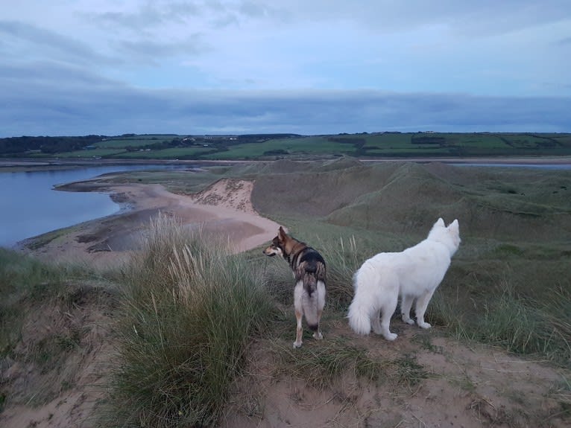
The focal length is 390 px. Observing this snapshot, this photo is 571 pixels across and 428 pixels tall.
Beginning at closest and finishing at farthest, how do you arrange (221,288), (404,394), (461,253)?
(404,394)
(221,288)
(461,253)

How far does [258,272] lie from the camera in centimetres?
617

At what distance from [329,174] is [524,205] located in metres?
16.0

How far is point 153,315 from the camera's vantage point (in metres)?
4.49

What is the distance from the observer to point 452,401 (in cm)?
364

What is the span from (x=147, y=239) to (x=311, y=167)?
38.8 meters

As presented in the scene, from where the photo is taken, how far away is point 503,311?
17.1 ft

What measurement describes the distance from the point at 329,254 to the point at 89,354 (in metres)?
4.34

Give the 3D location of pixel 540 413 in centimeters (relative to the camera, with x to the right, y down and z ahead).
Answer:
(216, 170, 335)

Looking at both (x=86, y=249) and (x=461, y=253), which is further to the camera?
(x=86, y=249)

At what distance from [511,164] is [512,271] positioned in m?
52.1

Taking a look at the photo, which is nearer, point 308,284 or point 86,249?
point 308,284

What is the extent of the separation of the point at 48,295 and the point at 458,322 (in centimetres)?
630

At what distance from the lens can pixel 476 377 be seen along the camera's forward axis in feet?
12.6

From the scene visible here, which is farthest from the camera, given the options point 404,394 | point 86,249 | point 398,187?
point 398,187

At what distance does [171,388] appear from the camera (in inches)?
153

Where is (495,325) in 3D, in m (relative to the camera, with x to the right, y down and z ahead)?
(2.58, 1.37, 4.85)

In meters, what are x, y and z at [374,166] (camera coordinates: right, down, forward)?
(7.13, -3.82, 31.58)

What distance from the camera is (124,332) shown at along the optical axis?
448cm

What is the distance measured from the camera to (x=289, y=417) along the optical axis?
157 inches

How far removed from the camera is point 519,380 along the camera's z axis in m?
3.76

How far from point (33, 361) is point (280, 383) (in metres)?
4.03

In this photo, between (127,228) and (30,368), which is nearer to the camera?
(30,368)
